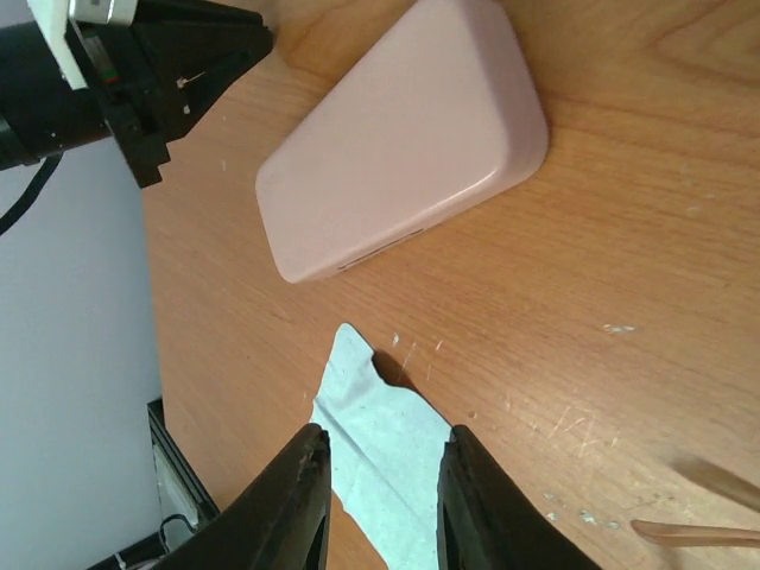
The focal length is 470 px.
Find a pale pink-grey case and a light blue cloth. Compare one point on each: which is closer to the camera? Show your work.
Pale pink-grey case: at (431, 127), depth ≈ 16.1 cm
Light blue cloth: at (388, 436), depth ≈ 26.7 cm
Comparison: 16.1 < 26.7
Closer to the camera: pale pink-grey case
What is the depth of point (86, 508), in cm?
71.9
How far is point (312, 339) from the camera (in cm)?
30.9
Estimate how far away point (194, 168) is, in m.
0.40
